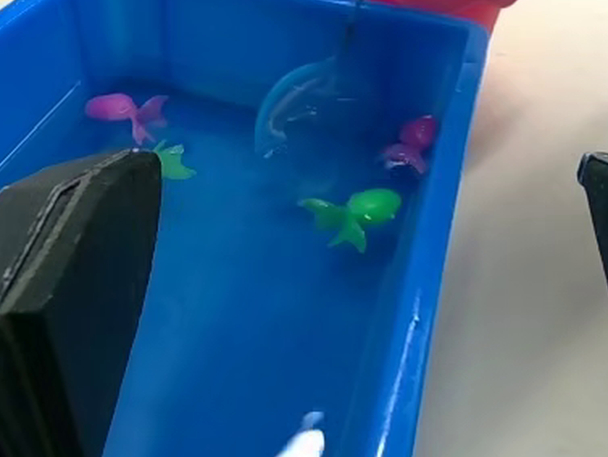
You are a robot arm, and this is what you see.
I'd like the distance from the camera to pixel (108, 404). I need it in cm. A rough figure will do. 8 centimetres.
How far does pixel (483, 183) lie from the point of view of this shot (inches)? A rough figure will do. 12 inches.
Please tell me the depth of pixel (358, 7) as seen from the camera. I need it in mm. 269 millimetres.
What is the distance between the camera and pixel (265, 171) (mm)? 290 millimetres.
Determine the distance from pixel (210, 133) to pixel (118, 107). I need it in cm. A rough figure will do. 5 centimetres.
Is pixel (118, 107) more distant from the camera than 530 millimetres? No.
